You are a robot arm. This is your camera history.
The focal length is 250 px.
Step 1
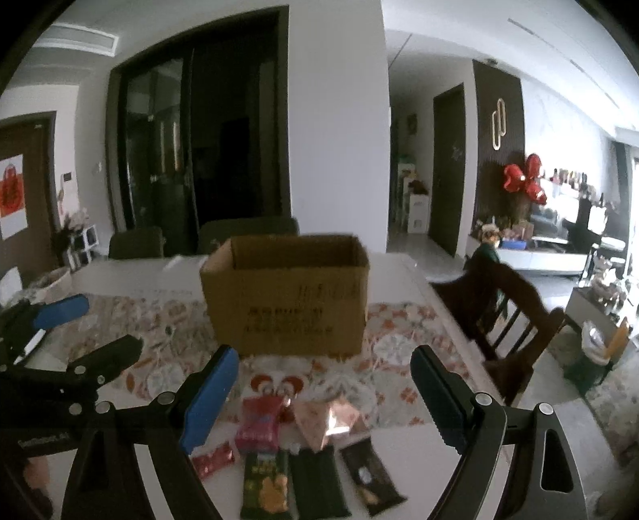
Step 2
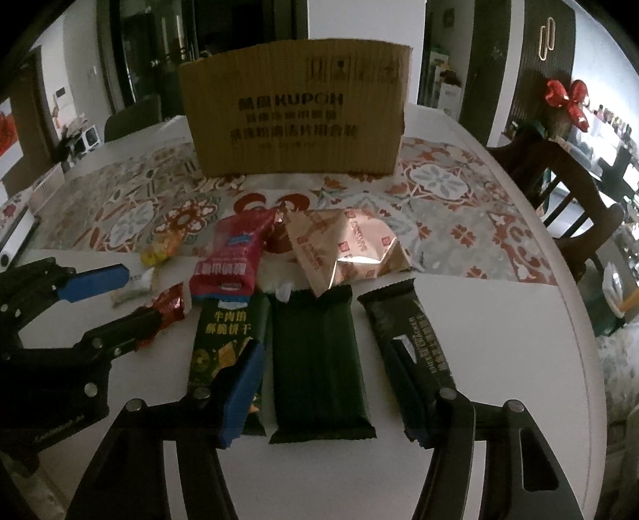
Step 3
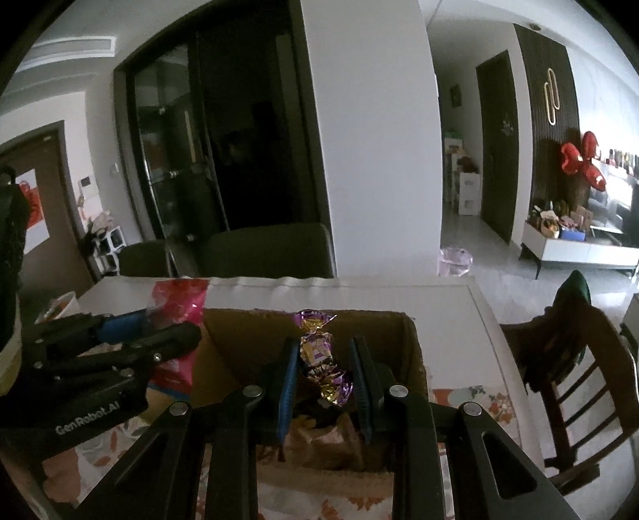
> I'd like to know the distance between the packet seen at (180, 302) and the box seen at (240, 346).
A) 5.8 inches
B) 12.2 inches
A) 5.8 inches
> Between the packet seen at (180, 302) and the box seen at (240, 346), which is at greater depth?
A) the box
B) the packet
A) the box
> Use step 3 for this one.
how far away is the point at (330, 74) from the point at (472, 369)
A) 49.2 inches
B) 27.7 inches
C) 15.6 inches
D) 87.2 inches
A) 49.2 inches
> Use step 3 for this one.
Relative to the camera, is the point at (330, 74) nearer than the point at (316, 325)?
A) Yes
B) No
B) No
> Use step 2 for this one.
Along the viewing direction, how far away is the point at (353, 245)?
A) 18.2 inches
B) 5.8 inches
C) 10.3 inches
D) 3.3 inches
B) 5.8 inches
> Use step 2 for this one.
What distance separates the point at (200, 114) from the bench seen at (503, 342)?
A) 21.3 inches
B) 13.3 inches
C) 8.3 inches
B) 13.3 inches
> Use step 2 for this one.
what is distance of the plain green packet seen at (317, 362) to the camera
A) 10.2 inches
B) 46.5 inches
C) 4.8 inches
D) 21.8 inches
C) 4.8 inches
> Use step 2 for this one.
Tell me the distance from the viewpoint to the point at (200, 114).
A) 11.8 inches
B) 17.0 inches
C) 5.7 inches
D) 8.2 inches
D) 8.2 inches
